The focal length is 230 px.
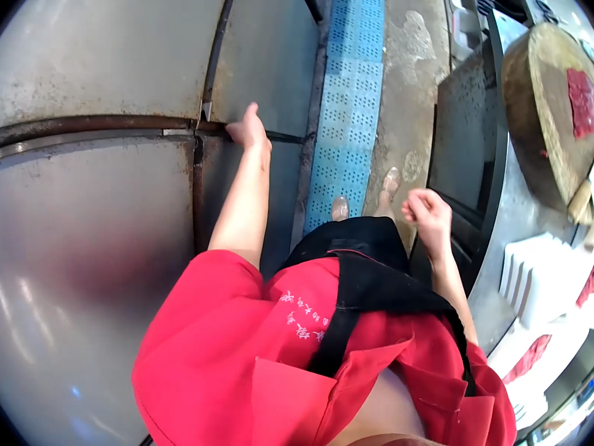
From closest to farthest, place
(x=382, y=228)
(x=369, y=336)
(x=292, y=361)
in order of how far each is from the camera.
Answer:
(x=292, y=361), (x=369, y=336), (x=382, y=228)

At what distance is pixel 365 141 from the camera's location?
1056 mm

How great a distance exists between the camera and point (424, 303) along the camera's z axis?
0.216 metres

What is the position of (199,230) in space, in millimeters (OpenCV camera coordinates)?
(-195, 15, 430)

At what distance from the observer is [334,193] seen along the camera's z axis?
1.191m

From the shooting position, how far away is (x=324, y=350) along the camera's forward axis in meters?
0.161

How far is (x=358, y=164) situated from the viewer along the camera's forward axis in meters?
1.114

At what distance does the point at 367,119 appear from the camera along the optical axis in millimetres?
1021

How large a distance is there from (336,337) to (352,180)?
3.473ft

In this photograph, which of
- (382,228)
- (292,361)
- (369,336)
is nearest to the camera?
(292,361)

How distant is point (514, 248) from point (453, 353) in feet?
1.056

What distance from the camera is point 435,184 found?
814 mm

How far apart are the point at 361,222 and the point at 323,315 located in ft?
1.805

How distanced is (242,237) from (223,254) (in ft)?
0.214

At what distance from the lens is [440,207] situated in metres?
0.318

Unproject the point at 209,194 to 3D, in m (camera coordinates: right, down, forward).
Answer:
(-0.175, -0.057, 0.432)

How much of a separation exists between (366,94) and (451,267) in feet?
3.284

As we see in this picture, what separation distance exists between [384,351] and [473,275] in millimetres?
399

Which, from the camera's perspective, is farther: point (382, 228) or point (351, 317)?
point (382, 228)

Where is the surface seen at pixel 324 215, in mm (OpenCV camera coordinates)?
(150, -39, 1235)

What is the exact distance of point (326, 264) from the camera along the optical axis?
252 mm
